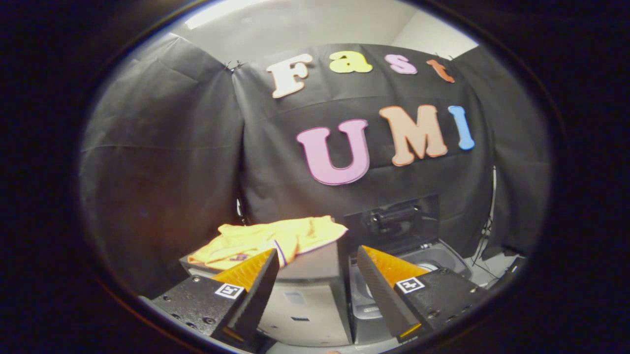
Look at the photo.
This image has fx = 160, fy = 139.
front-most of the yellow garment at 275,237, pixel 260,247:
Pixel 260,247.
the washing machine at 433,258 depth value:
15.8 in.
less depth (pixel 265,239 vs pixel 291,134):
Pixel 265,239.
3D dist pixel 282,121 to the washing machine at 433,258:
35.1 in.
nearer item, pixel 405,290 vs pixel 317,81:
Pixel 405,290.
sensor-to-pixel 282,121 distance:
26.6 in.
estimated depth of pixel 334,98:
24.8 in.
